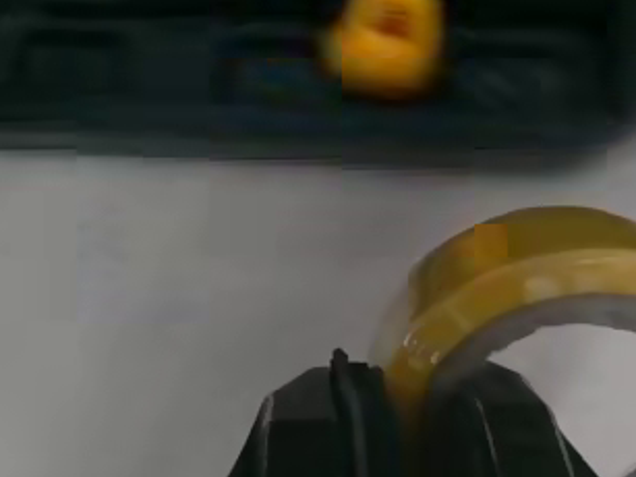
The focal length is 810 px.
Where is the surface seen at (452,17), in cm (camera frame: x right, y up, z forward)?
(2.6, 4.3, 16.0)

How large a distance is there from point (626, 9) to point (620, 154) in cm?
2.6

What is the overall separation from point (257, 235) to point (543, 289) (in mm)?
89

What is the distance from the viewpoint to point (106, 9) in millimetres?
175

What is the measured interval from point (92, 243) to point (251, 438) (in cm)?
10.4

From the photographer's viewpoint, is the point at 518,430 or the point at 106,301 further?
the point at 106,301

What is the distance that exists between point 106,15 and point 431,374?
0.124 meters

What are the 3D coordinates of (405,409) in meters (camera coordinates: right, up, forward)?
(0.009, -0.018, 0.085)

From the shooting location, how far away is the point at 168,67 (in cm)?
17.1

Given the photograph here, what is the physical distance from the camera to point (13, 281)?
0.172 metres

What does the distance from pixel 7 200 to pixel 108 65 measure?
1.41 inches

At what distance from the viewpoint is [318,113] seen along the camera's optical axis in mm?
151

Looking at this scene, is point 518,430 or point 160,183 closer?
point 518,430

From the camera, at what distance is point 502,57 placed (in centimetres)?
15.8

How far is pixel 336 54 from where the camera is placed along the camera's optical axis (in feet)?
0.520

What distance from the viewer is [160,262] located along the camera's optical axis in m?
0.166

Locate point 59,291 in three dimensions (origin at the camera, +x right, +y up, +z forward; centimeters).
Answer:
(-5.4, -1.1, 17.0)

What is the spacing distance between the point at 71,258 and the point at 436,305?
108 millimetres

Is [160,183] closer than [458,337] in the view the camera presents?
No

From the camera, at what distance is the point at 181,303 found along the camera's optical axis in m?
0.164

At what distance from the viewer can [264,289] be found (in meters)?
0.161
